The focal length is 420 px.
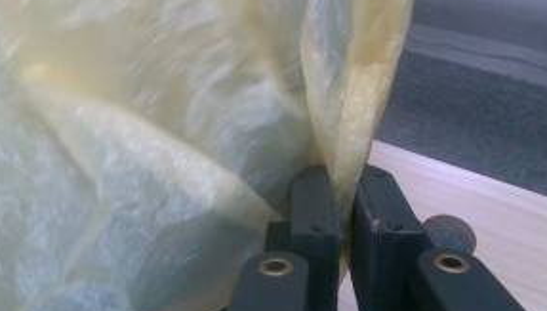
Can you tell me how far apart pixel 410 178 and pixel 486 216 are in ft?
0.261

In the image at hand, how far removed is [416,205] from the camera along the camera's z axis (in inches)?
15.40

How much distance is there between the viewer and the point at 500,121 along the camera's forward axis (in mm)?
1289

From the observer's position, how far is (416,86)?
1449 millimetres

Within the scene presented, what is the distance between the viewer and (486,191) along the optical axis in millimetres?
390

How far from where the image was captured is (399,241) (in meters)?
0.072

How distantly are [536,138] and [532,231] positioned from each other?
1.050 metres

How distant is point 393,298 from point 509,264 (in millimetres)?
328

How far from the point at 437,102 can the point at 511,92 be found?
261 mm

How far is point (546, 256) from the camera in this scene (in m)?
0.339

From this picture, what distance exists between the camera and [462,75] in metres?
1.462

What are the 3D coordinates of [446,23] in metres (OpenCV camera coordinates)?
(0.721, -0.545, 1.685)

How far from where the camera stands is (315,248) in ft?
0.241

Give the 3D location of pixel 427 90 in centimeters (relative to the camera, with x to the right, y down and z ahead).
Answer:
(54.3, -22.7, 142.7)

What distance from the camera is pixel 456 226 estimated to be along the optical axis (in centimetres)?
37.1

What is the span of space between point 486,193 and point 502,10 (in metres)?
1.663

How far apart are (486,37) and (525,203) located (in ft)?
4.778

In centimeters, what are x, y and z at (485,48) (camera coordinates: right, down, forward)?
(81.4, -41.0, 154.8)
